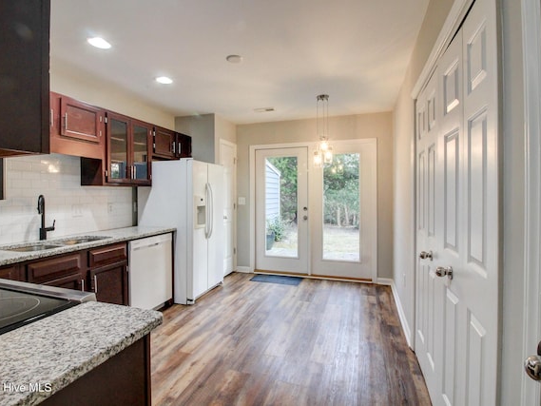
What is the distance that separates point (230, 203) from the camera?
4.90m

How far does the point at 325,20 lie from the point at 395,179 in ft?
8.15

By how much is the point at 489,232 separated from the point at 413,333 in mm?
1808

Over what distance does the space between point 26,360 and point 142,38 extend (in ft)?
7.60

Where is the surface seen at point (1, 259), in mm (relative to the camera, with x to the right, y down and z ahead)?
(-1767, 369, 2005)

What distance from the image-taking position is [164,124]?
4411mm

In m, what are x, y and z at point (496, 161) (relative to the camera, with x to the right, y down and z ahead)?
(0.71, -0.13, 0.97)

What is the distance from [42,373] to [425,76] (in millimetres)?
2361

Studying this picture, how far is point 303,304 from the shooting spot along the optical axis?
3.58 metres

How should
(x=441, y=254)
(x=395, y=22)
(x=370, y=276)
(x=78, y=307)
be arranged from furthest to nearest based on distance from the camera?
(x=370, y=276), (x=395, y=22), (x=441, y=254), (x=78, y=307)

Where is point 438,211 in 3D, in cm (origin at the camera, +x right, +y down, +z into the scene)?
(95, 5, 174)

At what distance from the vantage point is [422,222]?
2.23 m

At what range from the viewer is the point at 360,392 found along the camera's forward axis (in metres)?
2.00

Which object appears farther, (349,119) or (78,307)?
(349,119)

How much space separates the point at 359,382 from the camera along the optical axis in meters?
2.10

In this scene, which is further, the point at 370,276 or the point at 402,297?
the point at 370,276

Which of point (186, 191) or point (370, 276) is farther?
point (370, 276)

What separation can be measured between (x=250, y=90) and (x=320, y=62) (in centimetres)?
99

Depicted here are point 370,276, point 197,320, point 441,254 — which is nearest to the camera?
point 441,254

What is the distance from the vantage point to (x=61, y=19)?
2052 millimetres

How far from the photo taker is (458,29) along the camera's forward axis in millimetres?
1401

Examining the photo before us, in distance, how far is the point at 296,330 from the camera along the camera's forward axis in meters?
2.91

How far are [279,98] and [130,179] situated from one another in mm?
1978
